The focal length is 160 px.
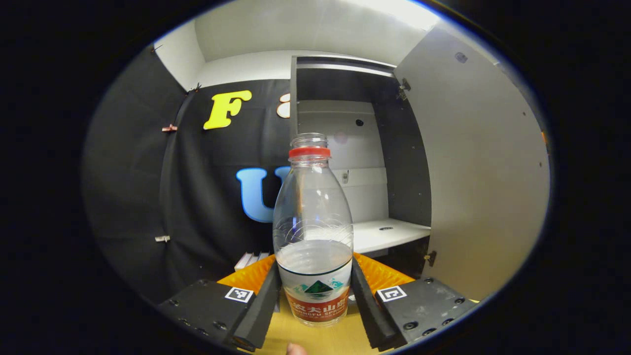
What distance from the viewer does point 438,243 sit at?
288mm

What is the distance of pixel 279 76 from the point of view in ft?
2.96

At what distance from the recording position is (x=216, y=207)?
0.68 metres

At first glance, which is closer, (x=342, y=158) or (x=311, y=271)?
(x=311, y=271)

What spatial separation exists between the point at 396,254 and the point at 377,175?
382 millimetres

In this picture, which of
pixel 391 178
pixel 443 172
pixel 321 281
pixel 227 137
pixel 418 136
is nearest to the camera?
pixel 321 281

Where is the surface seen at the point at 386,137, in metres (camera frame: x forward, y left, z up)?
(0.585, -0.297, 0.199)

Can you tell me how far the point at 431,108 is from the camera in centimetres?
28.8

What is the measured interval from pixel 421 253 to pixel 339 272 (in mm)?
445

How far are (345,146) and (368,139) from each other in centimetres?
11.6

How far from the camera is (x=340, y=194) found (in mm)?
116

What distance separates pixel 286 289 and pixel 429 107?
501 mm

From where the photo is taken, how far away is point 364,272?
0.316 ft

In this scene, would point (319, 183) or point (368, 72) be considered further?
point (368, 72)

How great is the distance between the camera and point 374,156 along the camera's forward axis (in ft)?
2.09

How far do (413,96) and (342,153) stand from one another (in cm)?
37.4

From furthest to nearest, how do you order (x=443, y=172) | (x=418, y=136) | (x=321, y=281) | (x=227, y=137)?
(x=227, y=137)
(x=418, y=136)
(x=443, y=172)
(x=321, y=281)

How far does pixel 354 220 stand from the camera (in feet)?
1.95

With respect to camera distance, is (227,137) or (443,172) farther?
(227,137)

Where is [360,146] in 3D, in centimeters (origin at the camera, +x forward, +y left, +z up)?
(63.5, -19.5, 15.8)

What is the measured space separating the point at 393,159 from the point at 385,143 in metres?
0.10

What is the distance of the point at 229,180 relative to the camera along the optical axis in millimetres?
716

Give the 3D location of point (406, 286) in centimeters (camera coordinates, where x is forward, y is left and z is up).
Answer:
(6.4, -5.8, -7.6)
